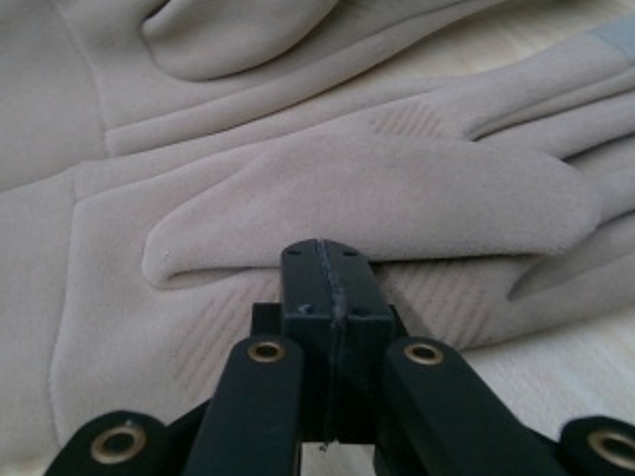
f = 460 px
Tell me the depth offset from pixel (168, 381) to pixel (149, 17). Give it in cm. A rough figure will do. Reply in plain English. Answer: 8 cm farther.
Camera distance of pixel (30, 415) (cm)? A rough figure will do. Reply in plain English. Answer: Close to 9 cm.
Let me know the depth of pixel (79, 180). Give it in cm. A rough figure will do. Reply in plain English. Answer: The camera is 15 cm from pixel (79, 180).
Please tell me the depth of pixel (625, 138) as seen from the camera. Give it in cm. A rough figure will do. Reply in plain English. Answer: 13 cm from the camera.
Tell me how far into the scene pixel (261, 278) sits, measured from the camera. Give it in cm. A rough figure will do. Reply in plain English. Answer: It's roughly 10 cm from the lens.
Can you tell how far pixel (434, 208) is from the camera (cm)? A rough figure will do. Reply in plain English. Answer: I'd estimate 10 cm.
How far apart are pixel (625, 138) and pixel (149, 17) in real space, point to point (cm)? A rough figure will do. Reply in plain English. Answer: Approximately 17 cm.
